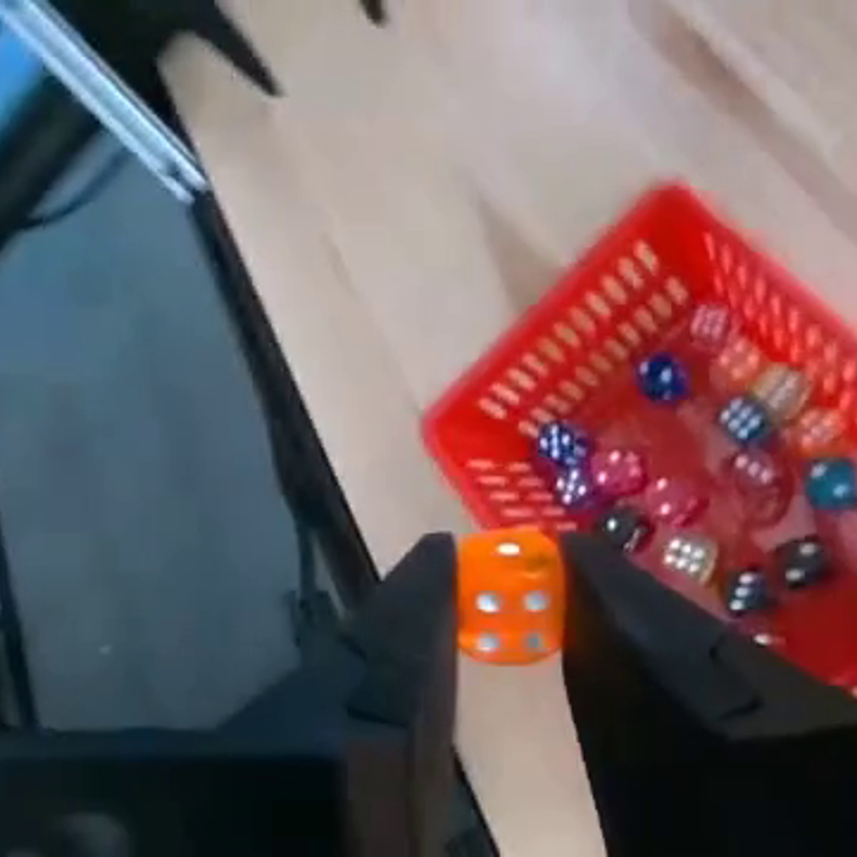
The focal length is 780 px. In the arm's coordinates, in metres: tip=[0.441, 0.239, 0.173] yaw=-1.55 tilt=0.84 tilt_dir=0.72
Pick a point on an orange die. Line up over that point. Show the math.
Orange die: pixel (510, 593)
Where the gripper would land: (515, 560)
Offset right in the image: about 0.006 m
Offset up in the image: about -0.005 m
Image right, in the arm's axes = (cos(yaw), sin(yaw)) = (cos(-1.55), sin(-1.55)) = (0.021, -1.000)
Image up, in the arm's axes = (-sin(yaw), cos(yaw)) = (1.000, 0.021)
Move = offset right * image right + offset up * image up = 0.006 * (0.021, -1.000) + (-0.005) * (1.000, 0.021) = (-0.005, -0.006) m
New position = tip + move = (0.441, 0.239) + (-0.005, -0.006) = (0.436, 0.233) m
Length of the move = sqrt((-0.005)^2 + (-0.006)^2) = 0.008 m
Lined up before the move (within 0.02 m)? 0.008 < 0.02, so yes
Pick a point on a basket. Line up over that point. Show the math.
Basket: pixel (782, 477)
Where the gripper would land: (515, 560)
Offset right in the image: about 0.003 m
Offset up in the image: about 0.036 m
Image right, in the arm's axes = (cos(yaw), sin(yaw)) = (cos(-1.55), sin(-1.55)) = (0.021, -1.000)
Image up, in the arm's axes = (-sin(yaw), cos(yaw)) = (1.000, 0.021)
Move = offset right * image right + offset up * image up = 0.003 * (0.021, -1.000) + 0.036 * (1.000, 0.021) = (0.036, -0.002) m
New position = tip + move = (0.441, 0.239) + (0.036, -0.002) = (0.477, 0.237) m
Length of the move = sqrt(0.036^2 + (-0.002)^2) = 0.036 m
Lined up before the move (within 0.02 m)? 0.036 >= 0.02, so no
